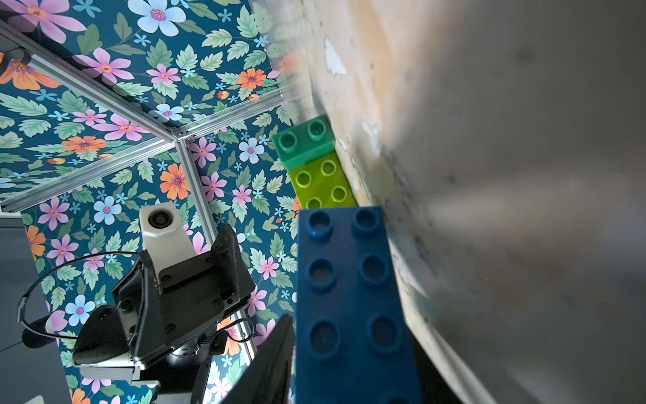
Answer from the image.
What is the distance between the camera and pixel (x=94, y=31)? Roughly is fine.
The photo places pixel (x=94, y=31) at a depth of 414 mm.
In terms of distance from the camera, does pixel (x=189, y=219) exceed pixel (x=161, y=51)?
Yes.
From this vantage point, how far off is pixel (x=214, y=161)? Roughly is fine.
Relative to the camera, pixel (x=214, y=161) sits at a depth of 768 mm.
